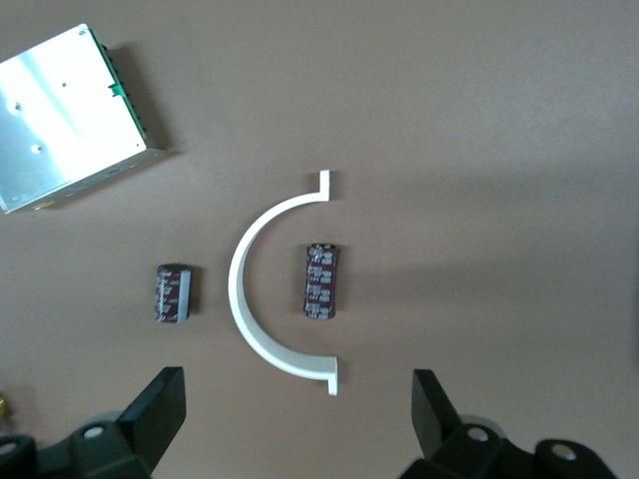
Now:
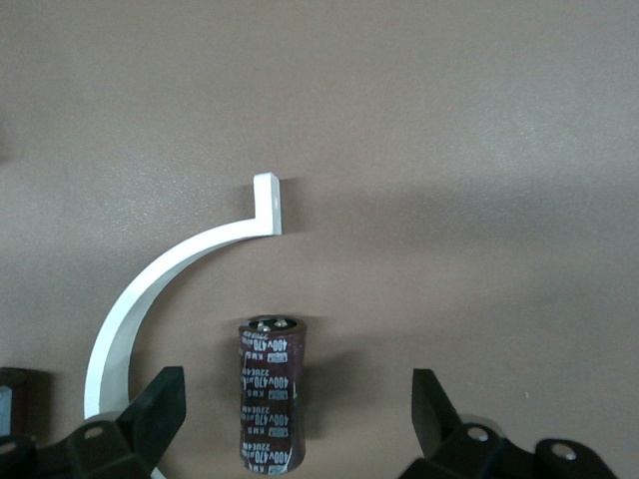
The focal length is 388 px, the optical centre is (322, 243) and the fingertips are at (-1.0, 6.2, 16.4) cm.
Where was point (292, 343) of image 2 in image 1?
[334, 255]
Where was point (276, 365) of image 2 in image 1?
[325, 265]
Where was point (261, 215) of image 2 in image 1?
[323, 191]
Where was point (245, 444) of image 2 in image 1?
[307, 304]
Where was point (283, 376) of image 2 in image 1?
[329, 271]
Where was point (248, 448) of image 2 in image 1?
[308, 306]
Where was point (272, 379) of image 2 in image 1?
[323, 272]
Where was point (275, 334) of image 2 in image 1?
[326, 250]
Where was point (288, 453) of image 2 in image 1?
[328, 309]
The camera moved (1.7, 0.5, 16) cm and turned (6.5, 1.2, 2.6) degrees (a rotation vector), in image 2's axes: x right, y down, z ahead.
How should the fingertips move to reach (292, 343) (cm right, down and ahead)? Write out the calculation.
In image 1: (334, 255)
Lens distortion: small
Without the rotation = (334, 255) rotated by (-6.5, -1.2, -2.6) degrees = (327, 299)
Disparity in y = 299 - 343 = -44 px
Pixels from centre = 299 - 243 = 56 px
Depth = (focal length · move down - pixels from centre · move ahead) / disparity = (388 · 0.5 - 56 · 16) / (-44) = (194 - 896) / (-44) = -702 / (-44) = 16.0 cm
Right of the camera = (x - centre x) · depth / focal length = (292 - 322) · 16.0 / 388 = -1.2 cm
Down from the camera = (y - centre y) · depth / focal length = (343 - 243) · 16.0 / 388 = 4.1 cm
Offset = (right, down, depth) - fingertips = (-1.2, 4.1, 16.0) - (-1.0, 6.2, 16.4) = (-0.2, -2.1, -0.4) cm
Between the fingers? no
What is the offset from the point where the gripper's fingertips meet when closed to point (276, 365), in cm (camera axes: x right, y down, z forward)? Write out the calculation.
In image 1: (325, 265)
Lens distortion: small
Without the rotation = (325, 265) rotated by (-6.5, -1.2, -2.6) degrees = (319, 310)
Disparity in y = 310 - 365 = -55 px
Pixels from centre = 310 - 243 = 67 px
Depth = (focal length · move down - pixels from centre · move ahead) / disparity = (388 · 0.5 - 67 · 16) / (-55) = (194 - 1072) / (-55) = -878 / (-55) = 16.0 cm
Right of the camera = (x - centre x) · depth / focal length = (276 - 322) · 16.0 / 388 = -1.9 cm
Down from the camera = (y - centre y) · depth / focal length = (365 - 243) · 16.0 / 388 = 5.0 cm
Offset = (right, down, depth) - fingertips = (-1.9, 5.0, 16.0) - (-1.0, 6.2, 16.4) = (-0.9, -1.2, -0.4) cm
Between the fingers? maybe
